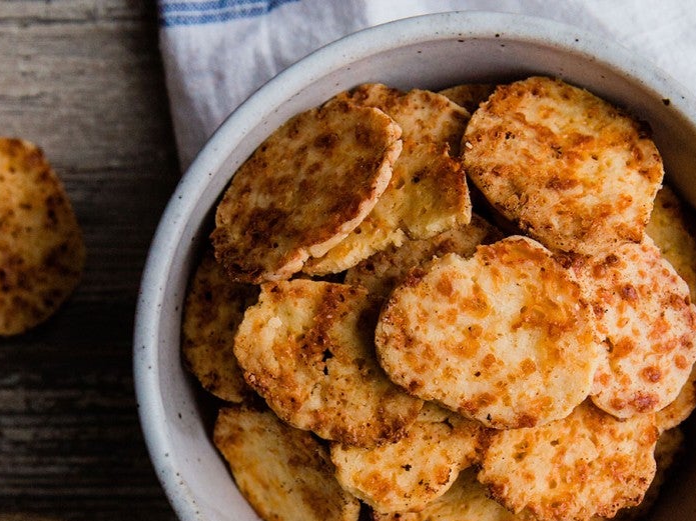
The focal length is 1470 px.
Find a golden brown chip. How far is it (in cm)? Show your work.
Location: (492, 336)
Opposite edges: (380, 318), (600, 352)
Apparent span = √((600 − 380)² + (352 − 318)²) = 223 px
Actual span ≈ 5.1 cm
Depth = focal length × actual span / apparent span = 1470 × 5.1 / 223 = 33.6 cm
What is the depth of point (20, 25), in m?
0.424
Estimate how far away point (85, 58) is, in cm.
42.5
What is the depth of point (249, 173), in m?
0.356
